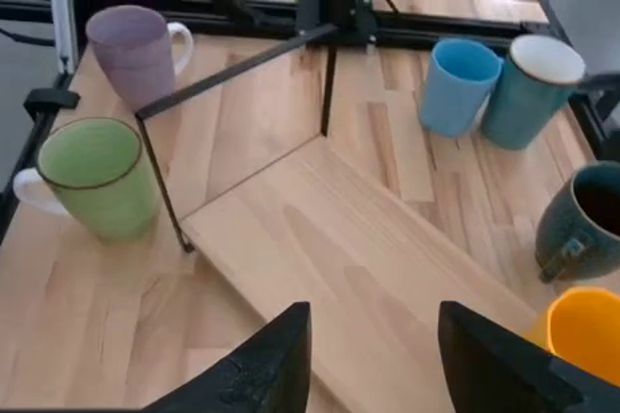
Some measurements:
### If the gripper ignored the item closer to the image's bottom edge, which of the orange mug at x=592, y=328 or the handle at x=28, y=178 would it pick?
the handle

### Suppose the picture is shown in a mirror. Does the handle then appear on the left?
no

### To set a cup down as far from the handle as possible, which side of the image should it go on, left or right?
right

### Is more or less of the orange mug at x=592, y=328 found on the photo's right half than on its left half?
more

### A graduated filter darkens the photo progressively toward its bottom edge. Which of the handle or the orange mug at x=592, y=328 gets darkened more?
the orange mug

### Suppose the blue-patterned mug at x=604, y=187 gets nudged to the left in the picture; would it end up more centred?
yes

